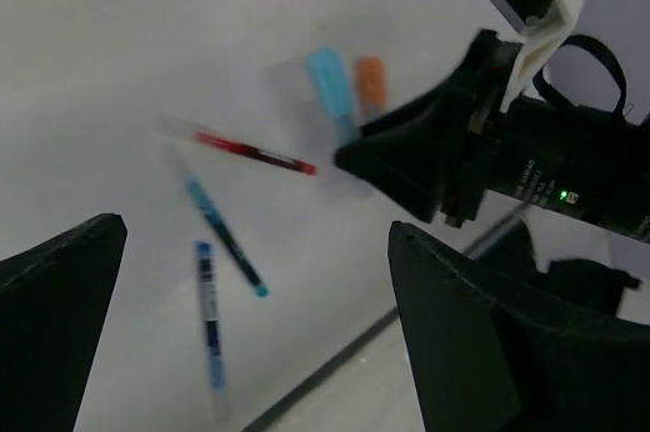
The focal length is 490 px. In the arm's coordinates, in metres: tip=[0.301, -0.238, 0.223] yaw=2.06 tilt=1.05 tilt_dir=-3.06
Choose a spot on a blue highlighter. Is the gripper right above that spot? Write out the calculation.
Blue highlighter: pixel (329, 84)
Where the gripper would land: (83, 210)
Offset right in the picture ≈ 0.137 m
Offset up in the picture ≈ 0.085 m
Picture right, in the arm's axes = (cos(yaw), sin(yaw)) = (cos(2.06), sin(2.06)) = (-0.470, 0.883)
Picture up, in the arm's axes = (-sin(yaw), cos(yaw)) = (-0.883, -0.470)
Move = offset right × picture right + offset up × picture up = 0.137 × (-0.470, 0.883) + 0.085 × (-0.883, -0.470) = (-0.139, 0.081) m
New position = tip + move = (0.301, -0.238) + (-0.139, 0.081) = (0.162, -0.157) m
Distance to move = √((-0.139)² + 0.081²) = 0.161 m
Lined up (within 0.02 m)? 0.161 ≥ 0.02, so no
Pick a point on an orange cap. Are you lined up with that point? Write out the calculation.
Orange cap: pixel (373, 83)
Where the gripper would land: (83, 210)
Offset right in the picture ≈ 0.246 m
Offset up in the picture ≈ 0.113 m
Picture right, in the arm's axes = (cos(yaw), sin(yaw)) = (cos(2.06), sin(2.06)) = (-0.470, 0.883)
Picture up, in the arm's axes = (-sin(yaw), cos(yaw)) = (-0.883, -0.470)
Move = offset right × picture right + offset up × picture up = 0.246 × (-0.470, 0.883) + 0.113 × (-0.883, -0.470) = (-0.215, 0.164) m
New position = tip + move = (0.301, -0.238) + (-0.215, 0.164) = (0.086, -0.074) m
Distance to move = √((-0.215)² + 0.164²) = 0.270 m
Lined up (within 0.02 m)? 0.270 ≥ 0.02, so no
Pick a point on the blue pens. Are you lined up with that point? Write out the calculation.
Blue pens: pixel (229, 241)
Where the gripper would land: (83, 210)
Offset right in the picture ≈ 0.108 m
Offset up in the picture ≈ -0.026 m
Picture right, in the arm's axes = (cos(yaw), sin(yaw)) = (cos(2.06), sin(2.06)) = (-0.470, 0.883)
Picture up, in the arm's axes = (-sin(yaw), cos(yaw)) = (-0.883, -0.470)
Move = offset right × picture right + offset up × picture up = 0.108 × (-0.470, 0.883) + (-0.026) × (-0.883, -0.470) = (-0.028, 0.108) m
New position = tip + move = (0.301, -0.238) + (-0.028, 0.108) = (0.273, -0.130) m
Distance to move = √((-0.028)² + 0.108²) = 0.112 m
Lined up (within 0.02 m)? 0.112 ≥ 0.02, so no
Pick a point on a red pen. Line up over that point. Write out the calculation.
Red pen: pixel (253, 154)
Where the gripper would land: (83, 210)
Offset right in the picture ≈ 0.127 m
Offset up in the picture ≈ 0.042 m
Picture right, in the arm's axes = (cos(yaw), sin(yaw)) = (cos(2.06), sin(2.06)) = (-0.470, 0.883)
Picture up, in the arm's axes = (-sin(yaw), cos(yaw)) = (-0.883, -0.470)
Move = offset right × picture right + offset up × picture up = 0.127 × (-0.470, 0.883) + 0.042 × (-0.883, -0.470) = (-0.097, 0.092) m
New position = tip + move = (0.301, -0.238) + (-0.097, 0.092) = (0.204, -0.146) m
Distance to move = √((-0.097)² + 0.092²) = 0.134 m
Already lined up (within 0.02 m)? 0.134 ≥ 0.02, so no
